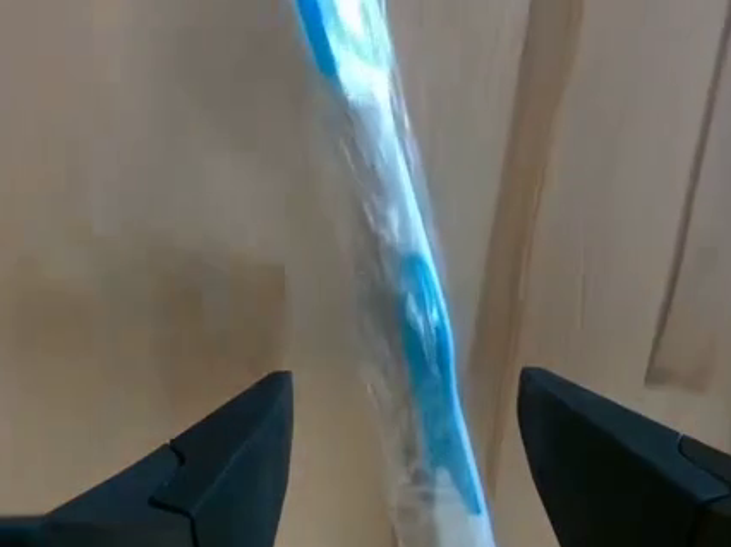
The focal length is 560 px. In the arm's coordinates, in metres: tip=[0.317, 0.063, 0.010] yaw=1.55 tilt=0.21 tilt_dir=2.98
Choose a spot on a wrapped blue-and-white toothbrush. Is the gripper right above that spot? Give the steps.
Wrapped blue-and-white toothbrush: at (393, 326)
Where the gripper would land: (406, 367)
Offset right in the image ≈ -0.003 m
Offset up in the image ≈ 0.010 m
Image right, in the arm's axes = (cos(yaw), sin(yaw)) = (cos(1.55), sin(1.55)) = (0.021, 1.000)
Image up, in the arm's axes = (-sin(yaw), cos(yaw)) = (-1.000, 0.021)
Move = offset right · image right + offset up · image up = -0.003 · (0.021, 1.000) + 0.010 · (-1.000, 0.021) = (-0.010, -0.003) m
Target = tip + move = (0.317, 0.063) + (-0.010, -0.003) = (0.307, 0.060) m
Length of the move = √((-0.010)² + (-0.003)²) = 0.010 m
Lined up (within 0.02 m)? 0.010 < 0.02, so yes
